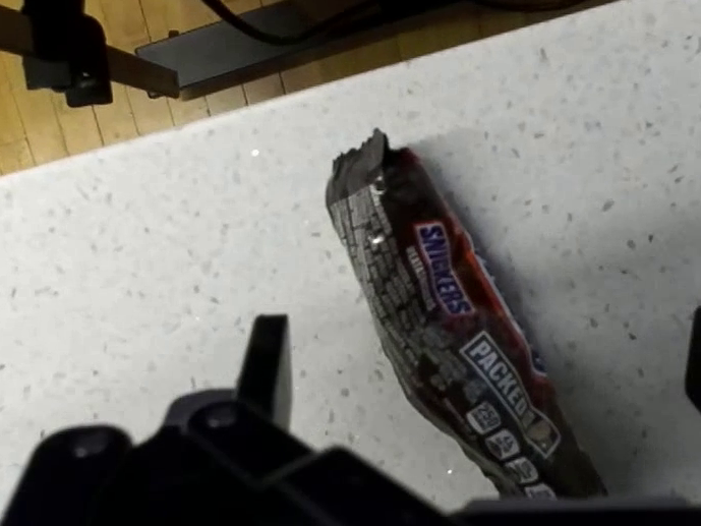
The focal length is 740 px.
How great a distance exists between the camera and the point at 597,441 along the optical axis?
226 mm

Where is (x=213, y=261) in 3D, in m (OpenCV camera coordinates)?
(-0.043, 0.000, 0.232)

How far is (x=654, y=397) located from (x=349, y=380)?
0.092 m

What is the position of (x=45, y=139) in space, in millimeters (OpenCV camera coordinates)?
(-470, -190, 1143)

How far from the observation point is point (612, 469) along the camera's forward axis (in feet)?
0.744

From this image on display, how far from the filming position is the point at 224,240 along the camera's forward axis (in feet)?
0.756

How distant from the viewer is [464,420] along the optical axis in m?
0.198

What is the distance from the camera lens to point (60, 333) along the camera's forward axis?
24.2cm

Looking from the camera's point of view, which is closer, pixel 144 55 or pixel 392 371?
pixel 392 371

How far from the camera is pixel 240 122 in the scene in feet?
0.737

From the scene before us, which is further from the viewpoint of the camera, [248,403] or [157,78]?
[157,78]

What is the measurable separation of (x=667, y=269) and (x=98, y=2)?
3.515ft

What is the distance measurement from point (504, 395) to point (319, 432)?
0.217ft

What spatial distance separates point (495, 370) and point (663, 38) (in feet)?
0.340

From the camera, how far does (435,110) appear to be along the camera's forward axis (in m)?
0.217

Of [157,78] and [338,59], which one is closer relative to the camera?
[157,78]

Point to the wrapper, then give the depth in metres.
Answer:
(459,332), 0.203 metres

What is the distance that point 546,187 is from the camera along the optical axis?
0.709ft
